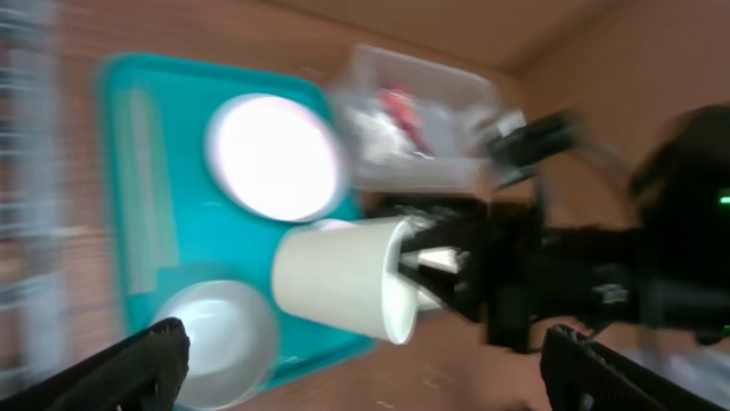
what depth is the tray @ (126, 136) at
Options: 3.047 m | 0.415 m | 1.567 m | 0.806 m
0.415 m
The tray @ (126, 136) — left of the gripper or not?
Options: No | Yes
Yes
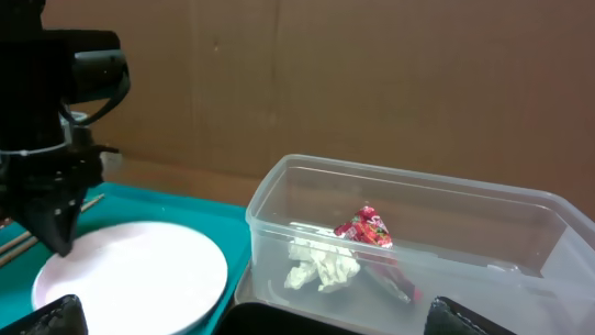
what depth is the large white plate @ (131, 283) at
Options: 0.037 m | 0.079 m | 0.171 m | 0.369 m
0.369 m
The red wrapper @ (365, 226) — left of the gripper or not?
Options: Yes | No
No
